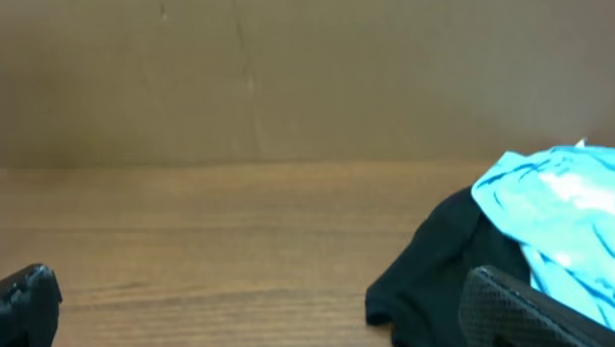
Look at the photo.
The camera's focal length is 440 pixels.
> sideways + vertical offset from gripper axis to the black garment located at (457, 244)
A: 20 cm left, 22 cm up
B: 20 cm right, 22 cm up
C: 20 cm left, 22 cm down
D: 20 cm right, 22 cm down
D
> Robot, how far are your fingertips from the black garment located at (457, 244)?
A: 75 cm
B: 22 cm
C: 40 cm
C
